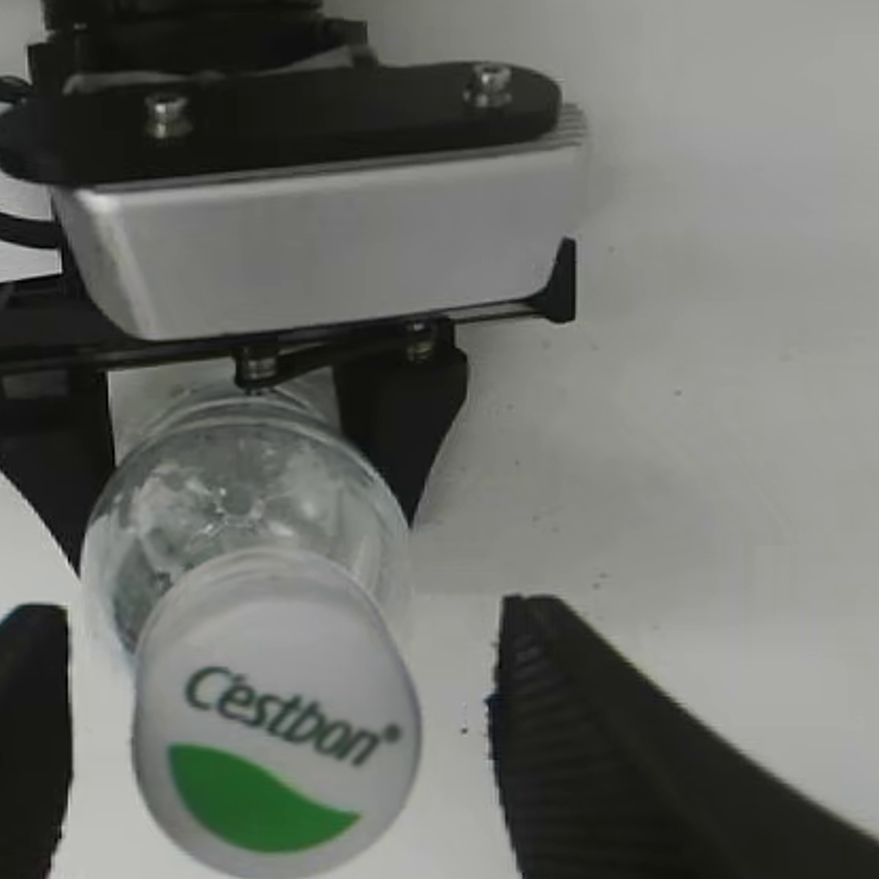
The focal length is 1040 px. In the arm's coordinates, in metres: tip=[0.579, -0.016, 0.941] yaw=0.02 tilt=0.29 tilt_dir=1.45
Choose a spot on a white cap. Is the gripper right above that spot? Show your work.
White cap: at (274, 750)
Where the gripper would land: (288, 678)
Gap right in the image: about -0.002 m
Gap up in the image: about -0.002 m
Image right, in the arm's axes = (cos(yaw), sin(yaw)) = (cos(0.02), sin(0.02)) = (1.000, 0.020)
Image up, in the arm's axes = (-sin(yaw), cos(yaw)) = (-0.020, 1.000)
Move = gap right * image right + gap up * image up = -0.002 * (1.000, 0.020) + (-0.002) * (-0.020, 1.000) = (-0.002, -0.002) m
Goal = tip + move = (0.579, -0.016) + (-0.002, -0.002) = (0.577, -0.018) m
Distance to move = sqrt((-0.002)^2 + (-0.002)^2) = 0.003 m
Lined up (within 0.02 m)? 0.003 < 0.02, so yes
